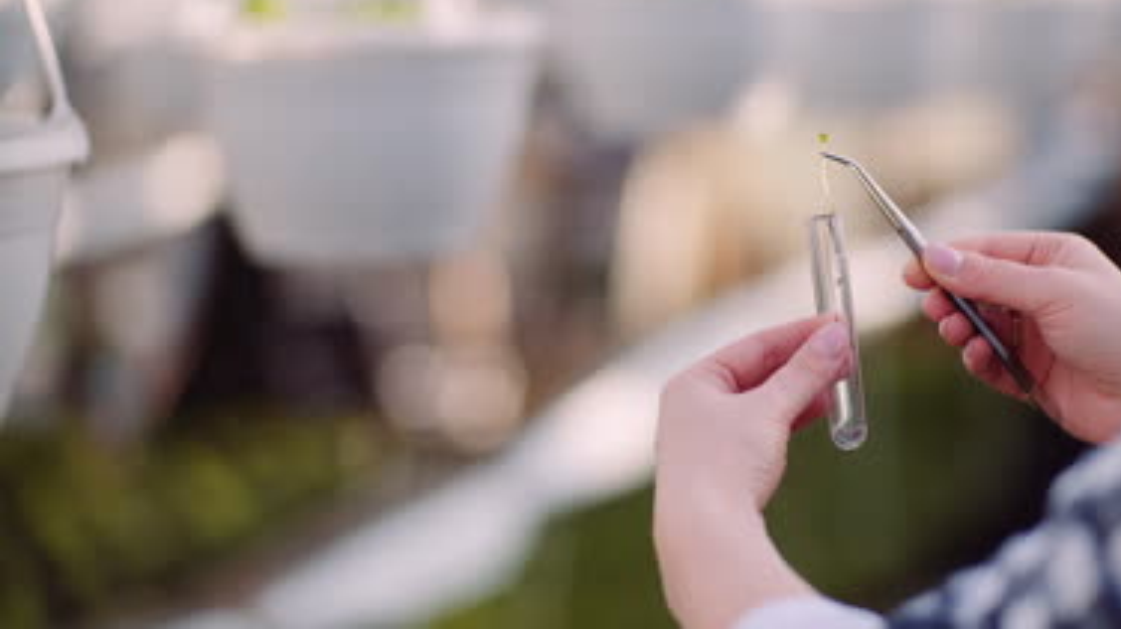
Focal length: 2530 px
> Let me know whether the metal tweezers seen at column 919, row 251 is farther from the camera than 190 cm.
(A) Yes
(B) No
B
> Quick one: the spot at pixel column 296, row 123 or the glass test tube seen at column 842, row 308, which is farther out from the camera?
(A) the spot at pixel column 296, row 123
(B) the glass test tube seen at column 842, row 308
A
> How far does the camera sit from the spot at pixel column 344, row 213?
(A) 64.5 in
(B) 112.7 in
A
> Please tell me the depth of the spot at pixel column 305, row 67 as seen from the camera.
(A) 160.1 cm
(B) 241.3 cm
A
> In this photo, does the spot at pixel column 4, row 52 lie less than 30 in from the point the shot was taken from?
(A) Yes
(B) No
B
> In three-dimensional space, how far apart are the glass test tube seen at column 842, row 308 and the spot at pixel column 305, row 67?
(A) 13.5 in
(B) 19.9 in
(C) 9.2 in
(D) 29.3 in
B
